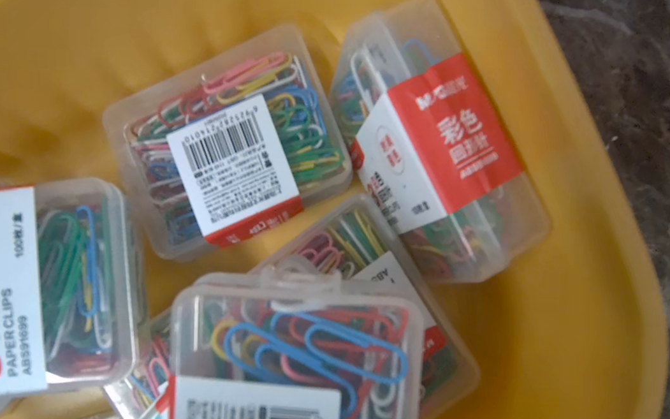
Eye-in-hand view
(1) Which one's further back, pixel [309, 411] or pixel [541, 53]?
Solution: pixel [541, 53]
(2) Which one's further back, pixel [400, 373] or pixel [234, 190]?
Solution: pixel [234, 190]
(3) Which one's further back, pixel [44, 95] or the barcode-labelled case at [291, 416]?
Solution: pixel [44, 95]
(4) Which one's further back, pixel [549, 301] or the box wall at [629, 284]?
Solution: pixel [549, 301]
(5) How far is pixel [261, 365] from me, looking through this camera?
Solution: 7.9 cm
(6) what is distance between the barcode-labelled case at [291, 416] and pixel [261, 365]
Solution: 1.1 cm
